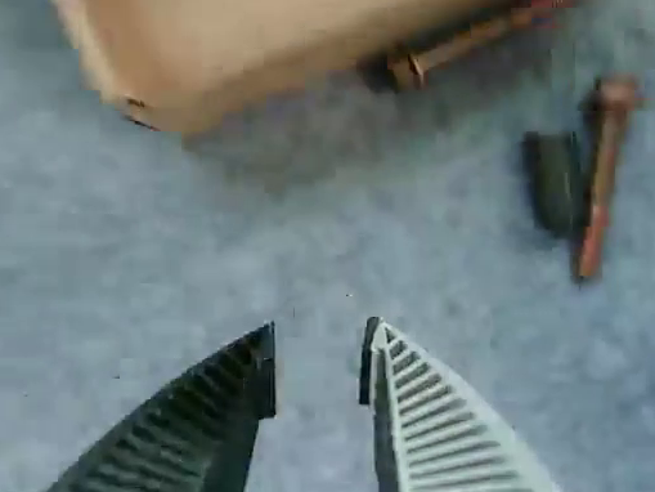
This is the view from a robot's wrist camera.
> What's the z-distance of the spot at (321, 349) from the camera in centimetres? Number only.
22.9
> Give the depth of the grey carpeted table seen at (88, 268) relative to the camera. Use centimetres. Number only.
23.0
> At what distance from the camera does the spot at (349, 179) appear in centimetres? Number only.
22.6
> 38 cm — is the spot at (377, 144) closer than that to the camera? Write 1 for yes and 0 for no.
1
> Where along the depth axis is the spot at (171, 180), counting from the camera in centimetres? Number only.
22.8
